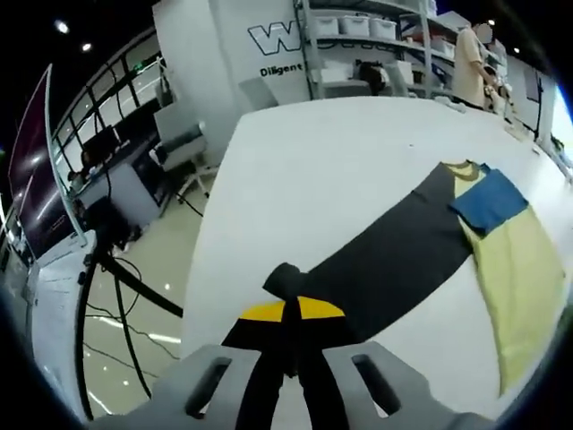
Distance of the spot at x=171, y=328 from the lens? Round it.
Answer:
The spot at x=171, y=328 sits about 83 cm away.
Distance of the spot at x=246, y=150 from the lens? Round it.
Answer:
The spot at x=246, y=150 sits about 48 cm away.
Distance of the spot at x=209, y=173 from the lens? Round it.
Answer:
The spot at x=209, y=173 sits about 197 cm away.
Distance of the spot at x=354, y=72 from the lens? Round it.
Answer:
The spot at x=354, y=72 sits about 174 cm away.
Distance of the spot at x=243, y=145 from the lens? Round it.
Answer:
The spot at x=243, y=145 sits about 52 cm away.
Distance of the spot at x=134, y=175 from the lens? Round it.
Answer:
The spot at x=134, y=175 sits about 122 cm away.
